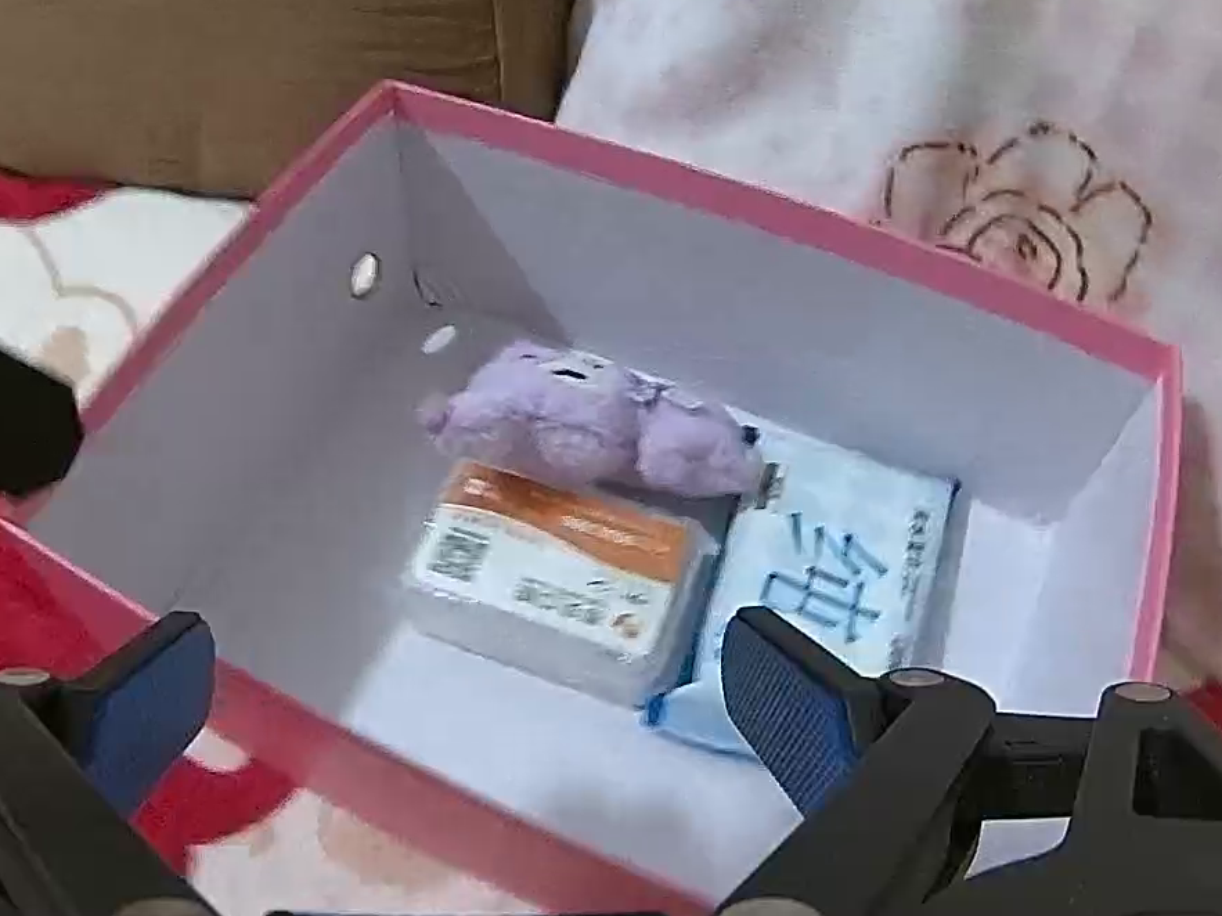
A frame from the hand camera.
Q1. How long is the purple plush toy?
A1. ~104 millimetres.

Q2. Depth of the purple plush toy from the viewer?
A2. ~322 millimetres.

